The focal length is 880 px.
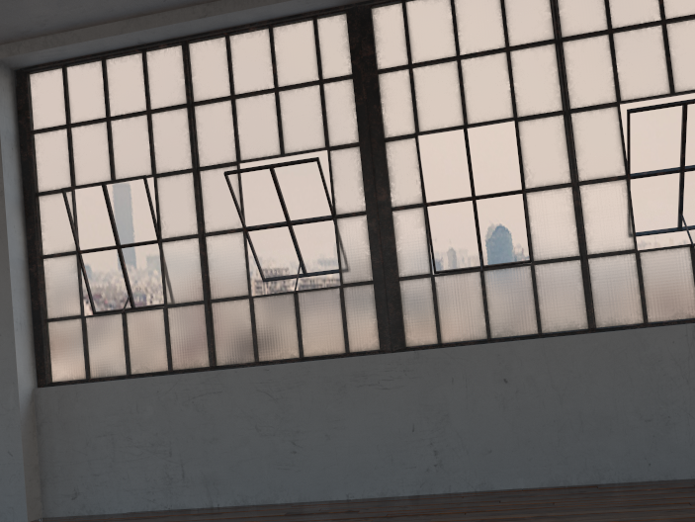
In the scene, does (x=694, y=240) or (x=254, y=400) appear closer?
(x=254, y=400)

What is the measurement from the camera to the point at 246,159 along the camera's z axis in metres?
5.88

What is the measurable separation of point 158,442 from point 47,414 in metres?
0.84

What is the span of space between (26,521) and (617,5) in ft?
16.4

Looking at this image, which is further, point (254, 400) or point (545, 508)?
point (254, 400)

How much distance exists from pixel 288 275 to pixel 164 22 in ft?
6.11

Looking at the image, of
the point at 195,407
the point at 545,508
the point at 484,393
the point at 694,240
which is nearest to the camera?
the point at 545,508

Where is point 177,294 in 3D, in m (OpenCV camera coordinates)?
(-1.15, 0.22, 5.88)

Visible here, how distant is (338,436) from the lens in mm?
5487

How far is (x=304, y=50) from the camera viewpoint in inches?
231

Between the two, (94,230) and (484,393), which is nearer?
(484,393)

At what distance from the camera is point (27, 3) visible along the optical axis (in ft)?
18.0

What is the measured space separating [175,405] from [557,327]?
2.50 meters

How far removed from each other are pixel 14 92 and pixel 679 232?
11233 mm

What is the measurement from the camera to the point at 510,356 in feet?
17.5

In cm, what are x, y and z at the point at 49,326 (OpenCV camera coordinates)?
(-209, 46, 605)

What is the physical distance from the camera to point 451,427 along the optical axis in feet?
17.6

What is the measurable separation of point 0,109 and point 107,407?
219cm

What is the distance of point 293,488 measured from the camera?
551 cm

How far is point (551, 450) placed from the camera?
5223mm

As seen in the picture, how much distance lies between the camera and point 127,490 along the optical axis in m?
5.73

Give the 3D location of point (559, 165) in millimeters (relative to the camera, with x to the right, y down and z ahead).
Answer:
(1293, -580, 5467)

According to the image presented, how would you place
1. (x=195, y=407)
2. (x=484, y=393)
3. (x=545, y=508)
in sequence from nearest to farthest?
(x=545, y=508) < (x=484, y=393) < (x=195, y=407)
